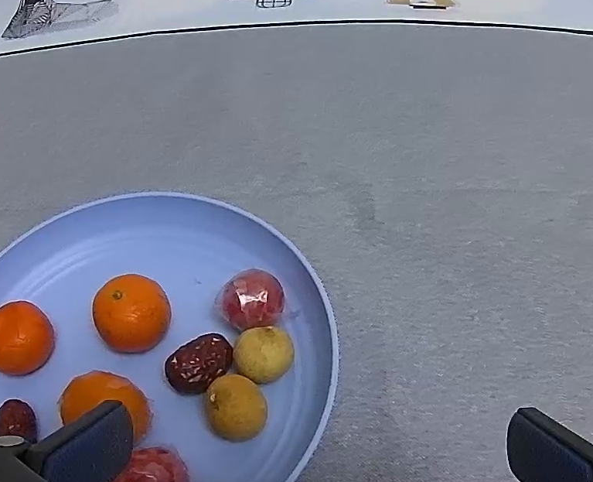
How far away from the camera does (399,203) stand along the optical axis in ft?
1.094

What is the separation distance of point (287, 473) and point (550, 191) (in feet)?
0.782

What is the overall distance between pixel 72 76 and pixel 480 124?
0.325m

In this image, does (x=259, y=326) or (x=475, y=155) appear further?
(x=475, y=155)

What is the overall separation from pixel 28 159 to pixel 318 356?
0.864ft

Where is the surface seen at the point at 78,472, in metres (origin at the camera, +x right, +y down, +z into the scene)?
(-0.044, 0.046, 0.104)

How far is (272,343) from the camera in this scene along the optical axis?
250 millimetres

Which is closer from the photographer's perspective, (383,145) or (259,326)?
(259,326)

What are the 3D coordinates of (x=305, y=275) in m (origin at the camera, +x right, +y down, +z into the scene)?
(0.004, 0.016, 0.273)

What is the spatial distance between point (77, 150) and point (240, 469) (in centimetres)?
25.6

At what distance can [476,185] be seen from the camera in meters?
0.341

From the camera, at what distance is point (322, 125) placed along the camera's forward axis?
382 millimetres

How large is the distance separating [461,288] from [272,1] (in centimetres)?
34.3

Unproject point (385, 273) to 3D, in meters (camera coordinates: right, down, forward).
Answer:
(0.046, 0.017, 0.300)

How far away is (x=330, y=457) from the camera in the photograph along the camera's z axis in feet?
0.776

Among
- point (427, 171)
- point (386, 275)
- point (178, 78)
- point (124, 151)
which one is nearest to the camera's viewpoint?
point (386, 275)

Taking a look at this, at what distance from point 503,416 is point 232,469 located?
124 mm

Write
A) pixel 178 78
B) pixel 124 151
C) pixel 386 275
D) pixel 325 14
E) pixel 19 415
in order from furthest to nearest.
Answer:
pixel 325 14, pixel 178 78, pixel 124 151, pixel 386 275, pixel 19 415

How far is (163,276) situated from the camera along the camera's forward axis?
0.300 m

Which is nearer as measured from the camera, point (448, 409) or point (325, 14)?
point (448, 409)

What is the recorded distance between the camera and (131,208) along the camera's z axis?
312 mm

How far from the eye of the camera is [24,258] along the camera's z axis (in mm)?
295

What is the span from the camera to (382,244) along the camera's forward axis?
31.4cm
